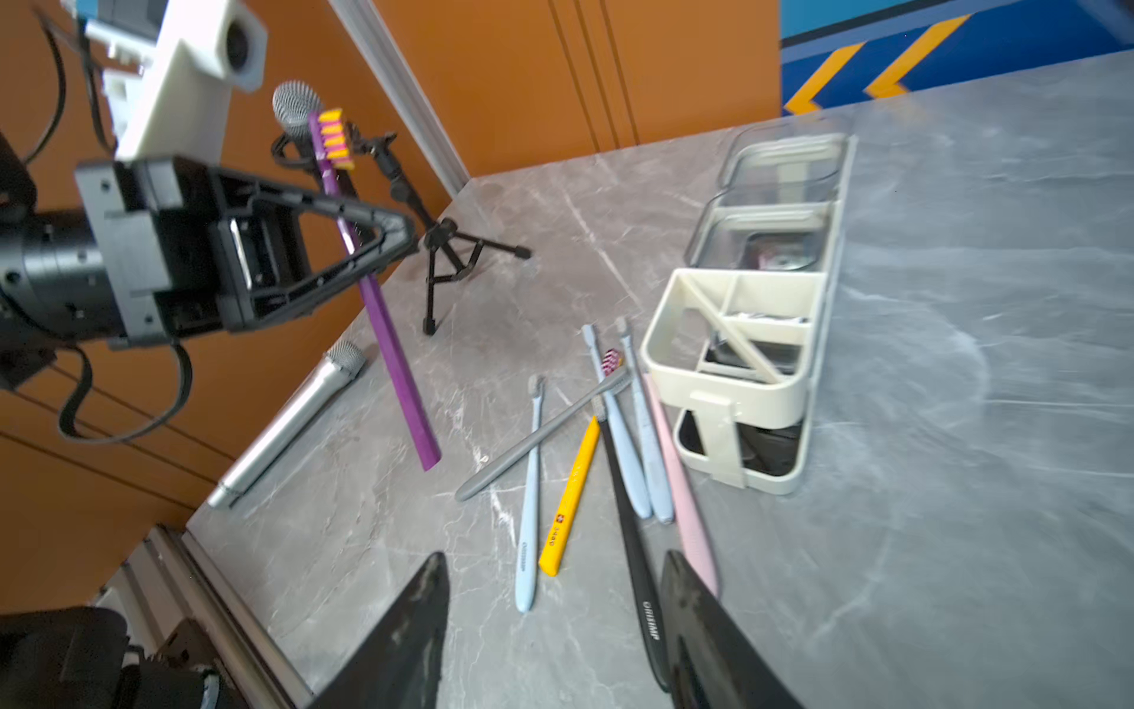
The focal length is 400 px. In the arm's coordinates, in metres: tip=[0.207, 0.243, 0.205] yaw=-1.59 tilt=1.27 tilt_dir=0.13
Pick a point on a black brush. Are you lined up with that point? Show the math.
Black brush: at (634, 553)
Going straight down, the gripper lands at: (702, 683)
Error right in the picture ≈ -0.026 m
Error up in the picture ≈ 0.064 m
Picture right, in the arm's axes = (cos(yaw), sin(yaw)) = (cos(-1.59), sin(-1.59)) = (-0.019, -1.000)
Picture up, in the arm's axes = (-sin(yaw), cos(yaw)) = (1.000, -0.019)
Move = error right · picture right + error up · picture up = -0.026 · (-0.019, -1.000) + 0.064 · (1.000, -0.019) = (0.064, 0.025) m
Target = tip + move = (0.207, 0.243) + (0.064, 0.025) = (0.271, 0.268) m
Distance to move = √(0.064² + 0.025²) = 0.069 m
Lined up (within 0.02 m)? 0.069 ≥ 0.02, so no
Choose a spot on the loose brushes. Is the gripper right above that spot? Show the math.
Loose brushes: at (615, 430)
Going straight down, the gripper lands at: (702, 683)
Error right in the picture ≈ -0.029 m
Error up in the picture ≈ 0.150 m
Picture right, in the arm's axes = (cos(yaw), sin(yaw)) = (cos(-1.59), sin(-1.59)) = (-0.019, -1.000)
Picture up, in the arm's axes = (-sin(yaw), cos(yaw)) = (1.000, -0.019)
Move = error right · picture right + error up · picture up = -0.029 · (-0.019, -1.000) + 0.150 · (1.000, -0.019) = (0.151, 0.026) m
Target = tip + move = (0.207, 0.243) + (0.151, 0.026) = (0.358, 0.269) m
Distance to move = √(0.151² + 0.026²) = 0.153 m
Lined up (within 0.02 m)? 0.153 ≥ 0.02, so no
